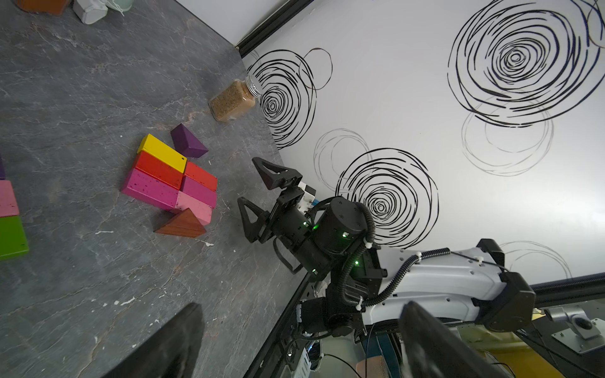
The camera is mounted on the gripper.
For the fingertips to be even with the yellow wooden brick @ (152, 145), the arm must advance 23.1 cm.
Seen from the wrist camera, the yellow wooden brick @ (152, 145) is offset from the fingertips by 20.7 cm left.
The straight-line distance between the gripper tips and the rectangle @ (192, 186) is 29.8 cm.
The pink brick @ (143, 188) is positioned to the gripper's left.
